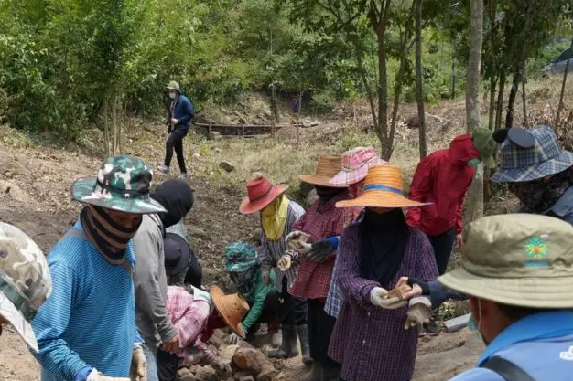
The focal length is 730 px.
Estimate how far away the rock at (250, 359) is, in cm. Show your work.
Opposite edges: (232, 355), (270, 365)
Actual size ≈ 33.1 cm
Apparent size = √((270 - 232)² + (365 - 355)²) = 39 px
Depth = focal length × actual size / apparent size = 730 × 33.1 / 39 = 619.6 cm
